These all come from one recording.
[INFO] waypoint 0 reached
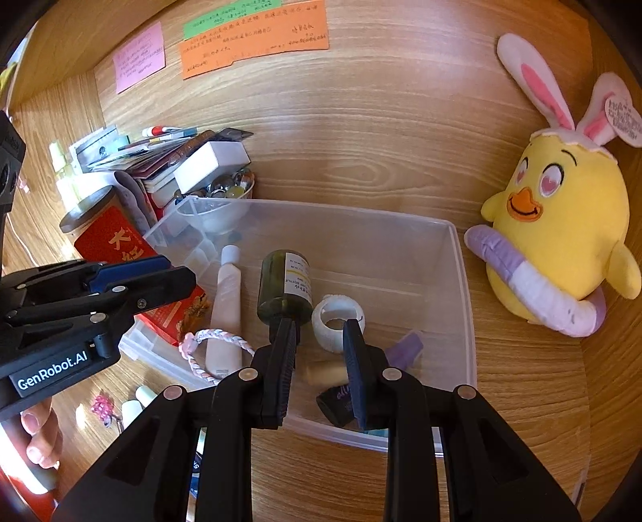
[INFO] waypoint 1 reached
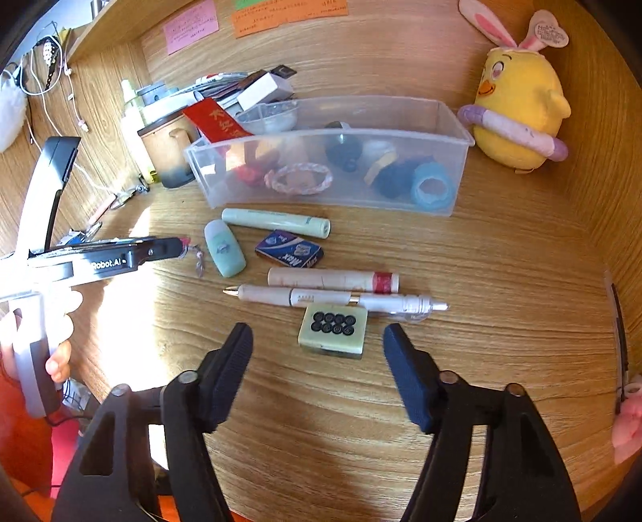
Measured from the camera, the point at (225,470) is 9 centimetres away.
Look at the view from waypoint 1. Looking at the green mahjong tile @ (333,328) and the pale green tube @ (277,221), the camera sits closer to the green mahjong tile.
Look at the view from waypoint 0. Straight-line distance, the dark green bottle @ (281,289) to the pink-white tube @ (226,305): 6 centimetres.
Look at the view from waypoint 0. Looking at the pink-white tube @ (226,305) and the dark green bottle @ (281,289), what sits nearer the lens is the dark green bottle.
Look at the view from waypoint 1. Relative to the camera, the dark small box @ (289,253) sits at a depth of 18 centimetres.
